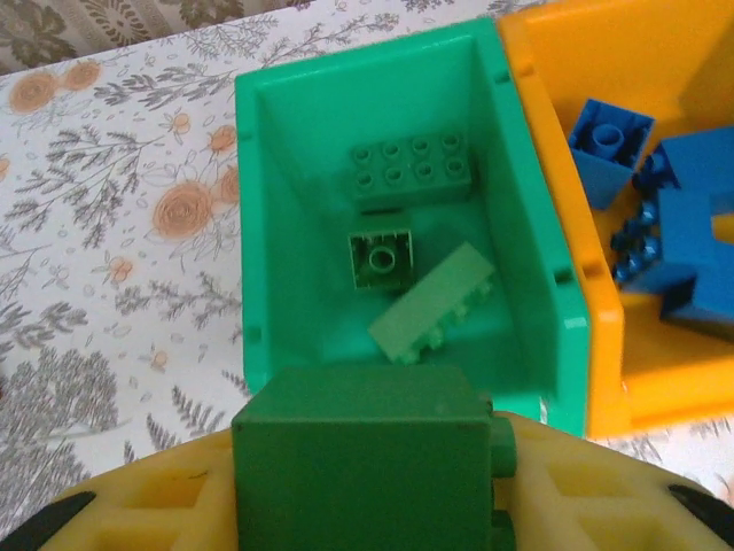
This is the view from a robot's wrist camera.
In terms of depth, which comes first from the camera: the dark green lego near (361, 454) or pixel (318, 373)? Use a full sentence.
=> Between the dark green lego near (361, 454) and pixel (318, 373), the one closer to the camera is the dark green lego near (361, 454).
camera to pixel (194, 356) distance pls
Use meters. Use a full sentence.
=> The estimated depth of pixel (194, 356) from the camera is 0.249 meters.
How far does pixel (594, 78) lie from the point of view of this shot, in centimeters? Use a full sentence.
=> Pixel (594, 78) is at a depth of 22.6 centimeters.
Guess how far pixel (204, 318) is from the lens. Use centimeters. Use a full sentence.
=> In this image, the depth of pixel (204, 318) is roughly 25.6 centimeters.
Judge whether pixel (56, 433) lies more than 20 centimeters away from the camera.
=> yes
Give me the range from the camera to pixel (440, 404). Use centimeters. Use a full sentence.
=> From the lens, pixel (440, 404) is about 7.2 centimeters away.
